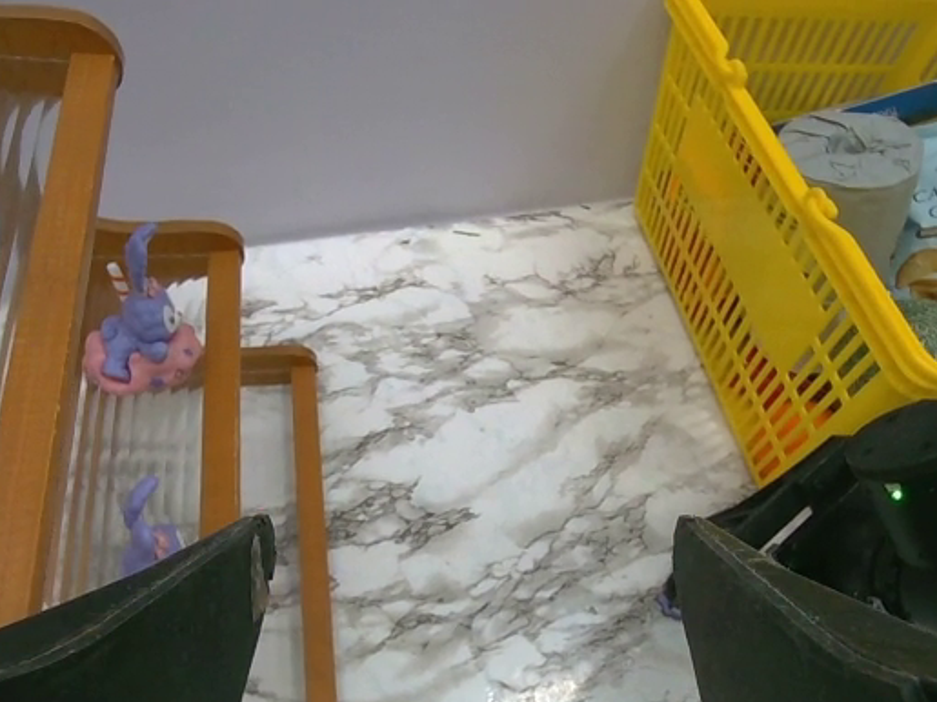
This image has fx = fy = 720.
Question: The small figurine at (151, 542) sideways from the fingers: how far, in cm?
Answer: Should be 14.0 centimetres left.

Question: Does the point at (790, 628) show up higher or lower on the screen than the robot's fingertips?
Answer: The point at (790, 628) is lower in the camera image.

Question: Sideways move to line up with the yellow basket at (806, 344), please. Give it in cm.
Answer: From here, 23.0 centimetres right.

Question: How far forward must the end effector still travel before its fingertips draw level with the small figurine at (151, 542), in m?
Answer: 0.077 metres along the approach axis.

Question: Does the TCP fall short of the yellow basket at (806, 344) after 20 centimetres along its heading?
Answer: Yes

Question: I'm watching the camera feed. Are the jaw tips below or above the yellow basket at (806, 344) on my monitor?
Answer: The jaw tips appear below the yellow basket at (806, 344) in the shot.

